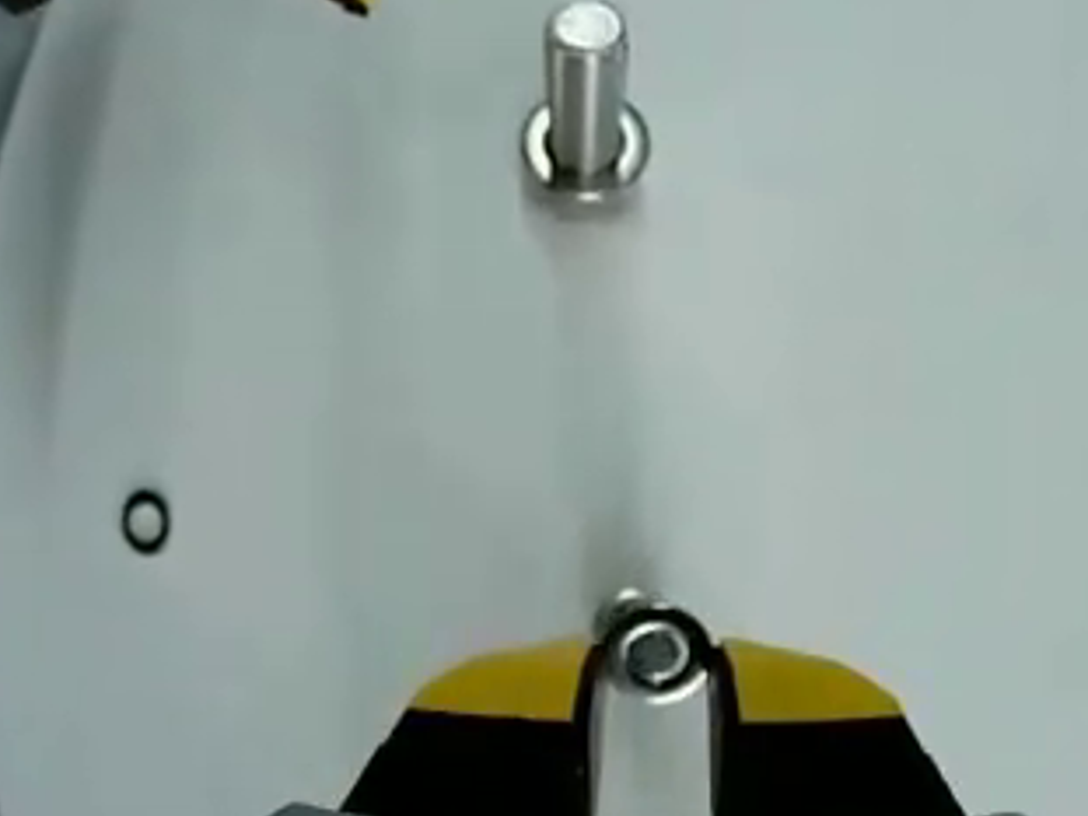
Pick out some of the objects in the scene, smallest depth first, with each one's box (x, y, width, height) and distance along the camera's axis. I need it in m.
1. silver metal bolt: [595, 588, 112, 116], 0.125 m
2. silver metal bolt: [521, 0, 126, 203], 0.184 m

